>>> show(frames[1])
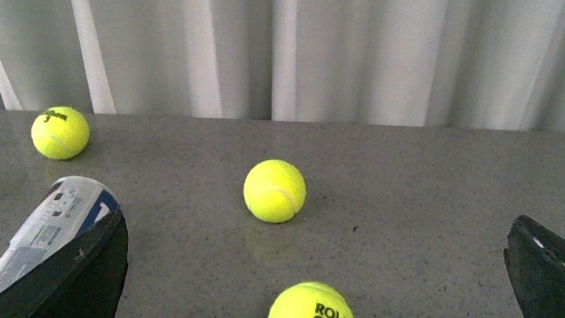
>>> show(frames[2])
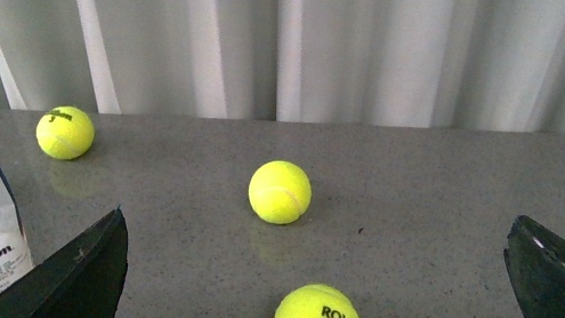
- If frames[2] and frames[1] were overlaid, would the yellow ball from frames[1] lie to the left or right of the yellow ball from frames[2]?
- left
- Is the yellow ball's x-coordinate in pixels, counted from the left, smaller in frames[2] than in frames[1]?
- no
